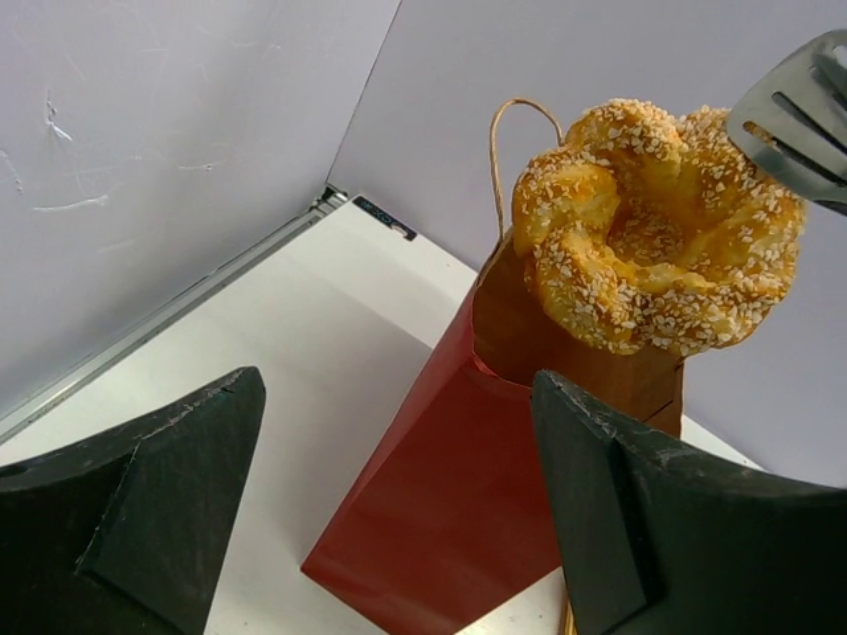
[request] How far does the TCP still need to travel forward to reach the level of the tall reddish-brown kraft paper bag seen at (x=440, y=535)? Report lengths in millimetres. Roughly is fine. Format: JSON
[reply] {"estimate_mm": 16}
[request] gripper to the tall reddish-brown kraft paper bag seen at (x=440, y=535): go left or go right? Format: JSON
[reply] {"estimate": "right"}
